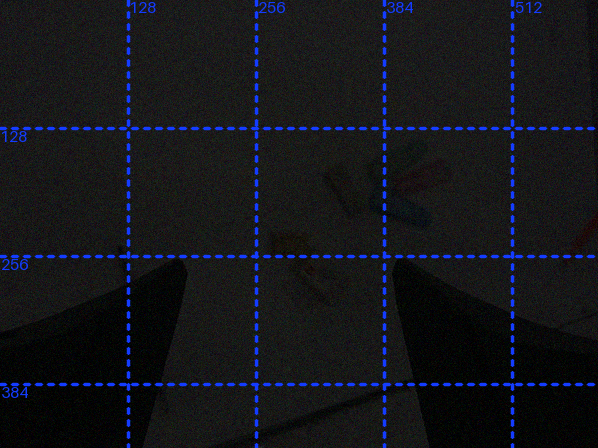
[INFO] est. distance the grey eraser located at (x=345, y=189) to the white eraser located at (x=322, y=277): 0.089 meters
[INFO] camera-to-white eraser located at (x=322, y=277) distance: 0.343 meters
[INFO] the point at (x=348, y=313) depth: 0.373 meters
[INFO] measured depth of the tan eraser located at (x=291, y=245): 0.332 meters
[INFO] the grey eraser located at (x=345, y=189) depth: 0.362 meters
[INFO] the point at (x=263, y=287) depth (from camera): 0.332 meters
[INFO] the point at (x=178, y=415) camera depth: 0.297 meters
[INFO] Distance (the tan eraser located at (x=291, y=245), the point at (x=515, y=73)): 0.422 meters
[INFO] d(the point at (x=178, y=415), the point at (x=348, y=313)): 0.179 meters
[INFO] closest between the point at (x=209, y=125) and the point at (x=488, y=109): the point at (x=209, y=125)
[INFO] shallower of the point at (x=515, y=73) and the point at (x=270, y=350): the point at (x=270, y=350)
